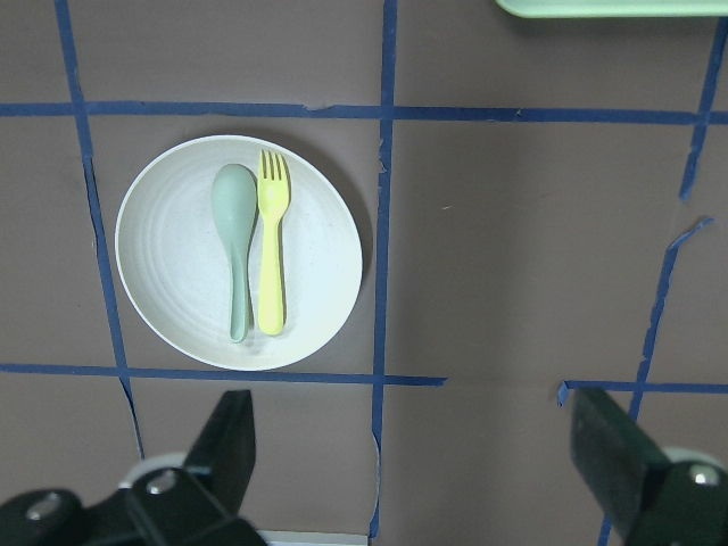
Grasp planning: width of the plate at (173, 266)? Measure in cm.
roughly 19.7 centimeters
